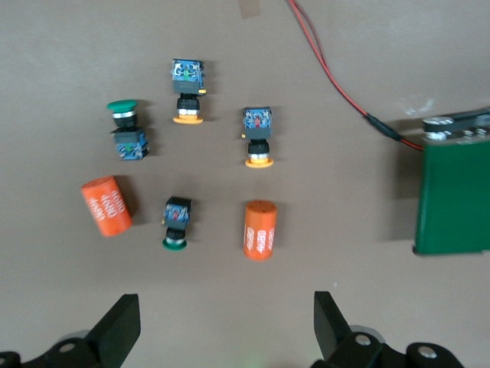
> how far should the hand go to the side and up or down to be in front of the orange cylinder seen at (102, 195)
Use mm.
left 197mm, then up 27mm
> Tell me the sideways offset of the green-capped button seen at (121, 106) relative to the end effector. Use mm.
left 153mm
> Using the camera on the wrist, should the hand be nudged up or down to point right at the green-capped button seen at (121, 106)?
up
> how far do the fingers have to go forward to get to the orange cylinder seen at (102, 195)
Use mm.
~261mm
